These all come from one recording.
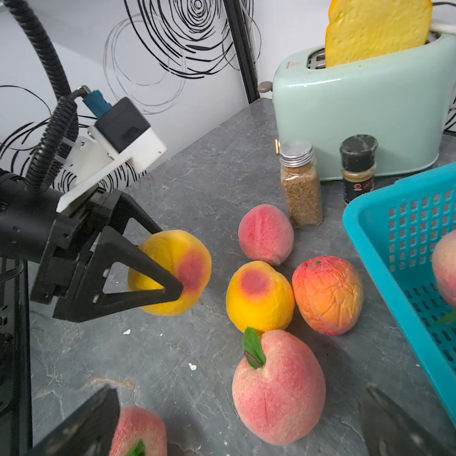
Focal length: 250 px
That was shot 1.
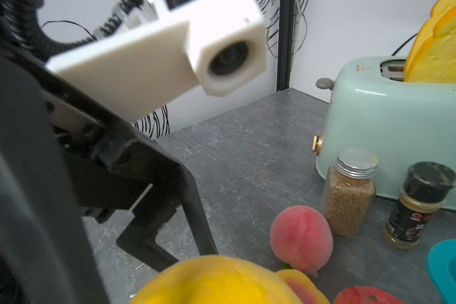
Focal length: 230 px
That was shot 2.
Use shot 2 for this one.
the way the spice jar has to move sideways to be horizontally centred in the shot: left.
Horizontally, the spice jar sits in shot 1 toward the right.
